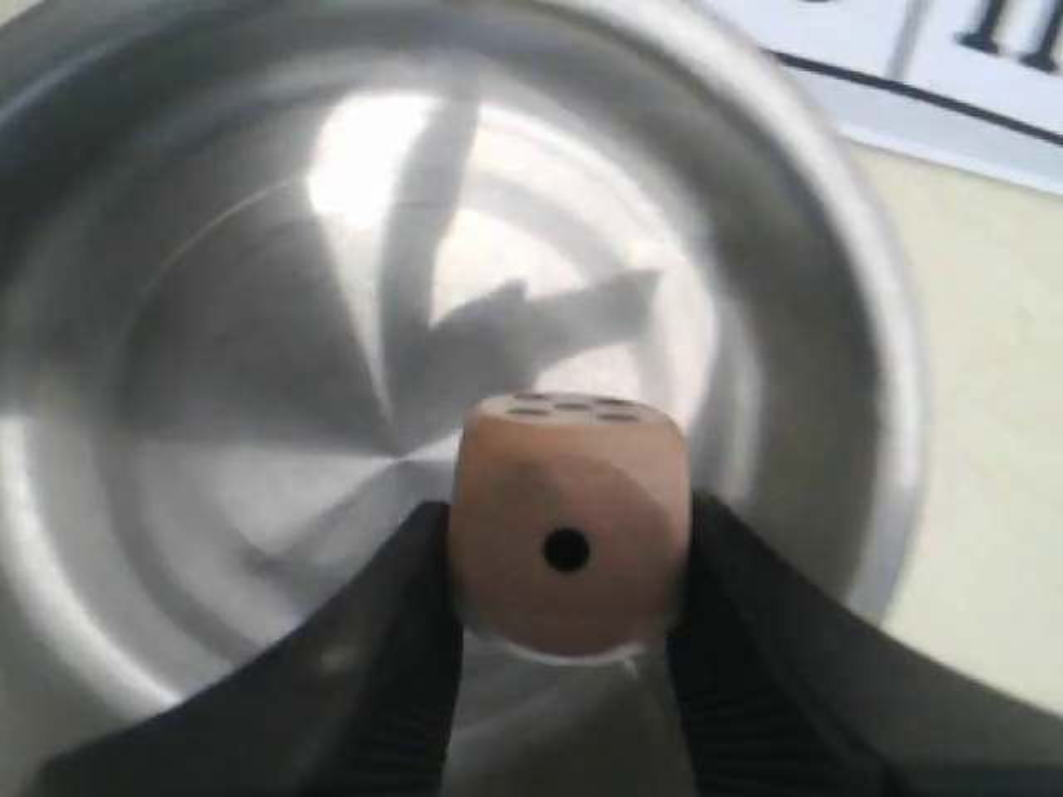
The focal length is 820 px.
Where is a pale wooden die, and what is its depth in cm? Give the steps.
Position in the image: (570, 513)
Endpoints: (450, 515), (688, 537)
Span in the image = √((688 − 450)² + (537 − 515)²) = 239 px
Actual span ≈ 3.0 cm
Depth = focal length × actual span / span in the image = 820 × 3.0 / 239 = 10.3 cm
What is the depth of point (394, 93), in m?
0.147
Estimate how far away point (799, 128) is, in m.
0.123
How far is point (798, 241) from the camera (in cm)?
14.1
